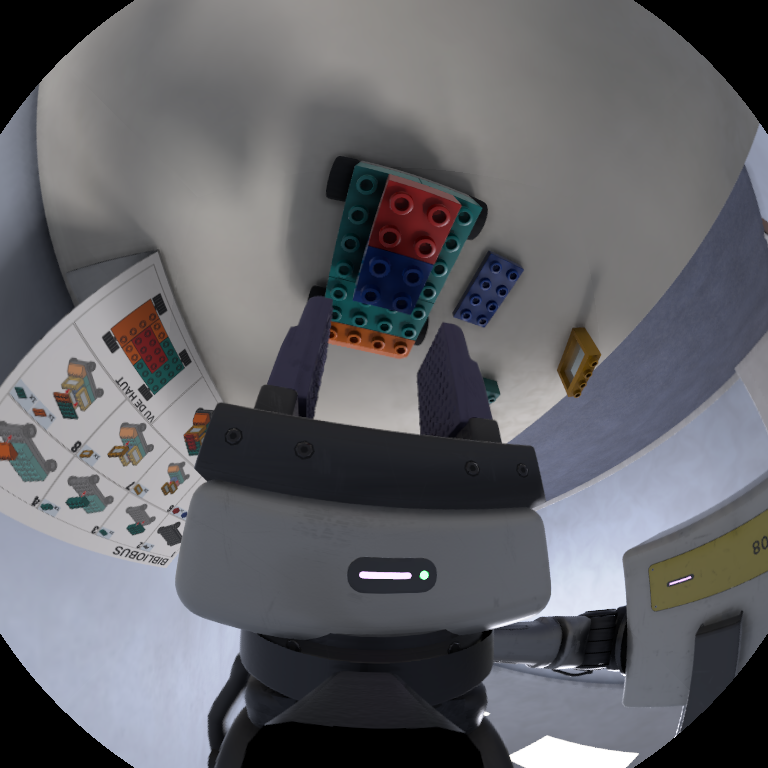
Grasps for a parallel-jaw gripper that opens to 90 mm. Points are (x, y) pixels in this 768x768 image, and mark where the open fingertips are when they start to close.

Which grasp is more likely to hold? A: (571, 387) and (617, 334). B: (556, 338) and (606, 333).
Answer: B

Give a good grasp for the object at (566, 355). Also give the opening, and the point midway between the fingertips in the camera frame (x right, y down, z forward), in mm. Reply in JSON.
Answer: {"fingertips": [[544, 368], [601, 346]], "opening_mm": 71, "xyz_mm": [196, -27, 237]}

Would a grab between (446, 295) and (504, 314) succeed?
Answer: Yes

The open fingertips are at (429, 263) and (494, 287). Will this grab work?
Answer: No

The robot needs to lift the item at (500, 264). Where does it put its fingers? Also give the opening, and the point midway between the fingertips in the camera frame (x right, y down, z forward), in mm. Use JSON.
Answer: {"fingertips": [[457, 278], [512, 301]], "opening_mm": 54, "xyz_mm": [81, -74, 200]}

